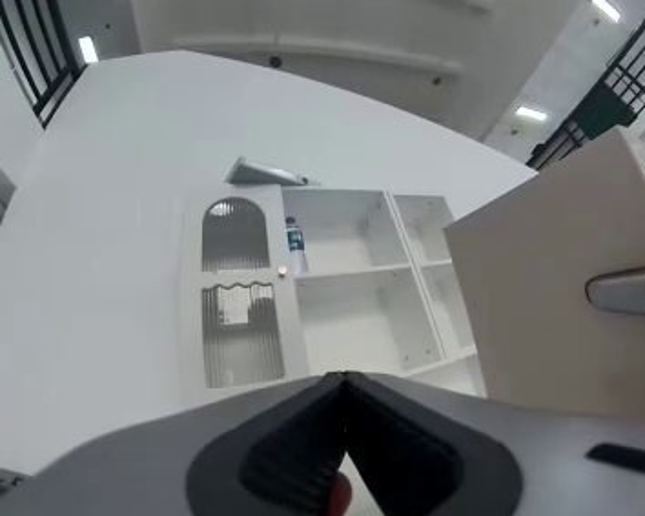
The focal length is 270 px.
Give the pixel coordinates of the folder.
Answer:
[573,292]

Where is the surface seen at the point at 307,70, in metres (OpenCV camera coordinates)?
(-0.309, -3.305, 4.198)

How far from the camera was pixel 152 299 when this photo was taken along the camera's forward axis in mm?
882

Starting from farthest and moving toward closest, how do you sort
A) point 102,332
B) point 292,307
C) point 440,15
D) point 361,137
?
point 440,15 → point 361,137 → point 102,332 → point 292,307

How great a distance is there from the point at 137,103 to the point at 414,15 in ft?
15.134

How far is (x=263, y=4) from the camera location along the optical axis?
3173mm

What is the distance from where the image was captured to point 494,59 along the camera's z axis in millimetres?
3559

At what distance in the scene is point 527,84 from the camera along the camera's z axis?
3285 mm

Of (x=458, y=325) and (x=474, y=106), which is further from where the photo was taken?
(x=474, y=106)

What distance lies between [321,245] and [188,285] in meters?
0.556

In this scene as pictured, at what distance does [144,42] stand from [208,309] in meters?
4.526

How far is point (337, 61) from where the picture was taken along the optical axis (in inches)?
161.19

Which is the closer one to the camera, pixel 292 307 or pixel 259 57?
pixel 292 307

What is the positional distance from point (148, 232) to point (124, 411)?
645mm

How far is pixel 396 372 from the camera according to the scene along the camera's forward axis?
3.014 ft

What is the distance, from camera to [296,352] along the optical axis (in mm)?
645

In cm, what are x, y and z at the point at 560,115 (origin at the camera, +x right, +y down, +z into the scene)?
(463.8, -268.5, 383.5)

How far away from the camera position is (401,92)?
4711mm
